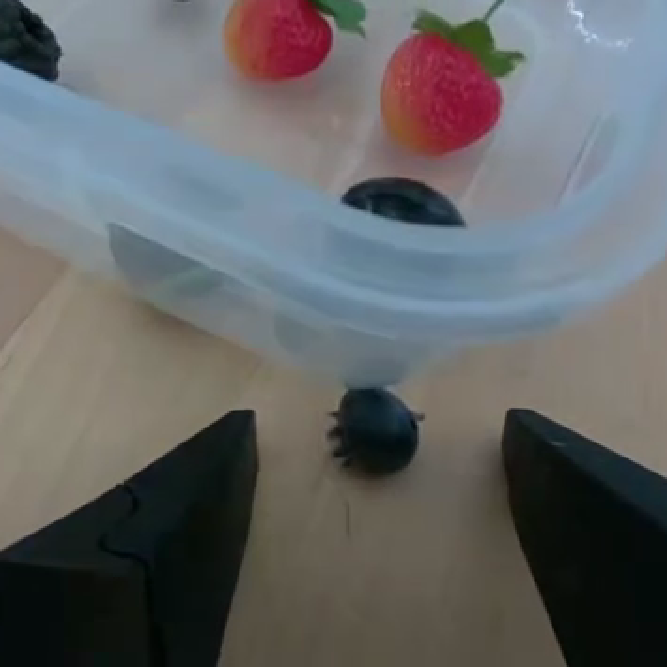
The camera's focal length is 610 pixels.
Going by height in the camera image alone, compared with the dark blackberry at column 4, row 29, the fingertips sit lower.
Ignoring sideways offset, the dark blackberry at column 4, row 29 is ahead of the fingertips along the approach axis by 2.2 inches.
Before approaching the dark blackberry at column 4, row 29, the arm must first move 3.1 inches to the left and 2.9 inches up.
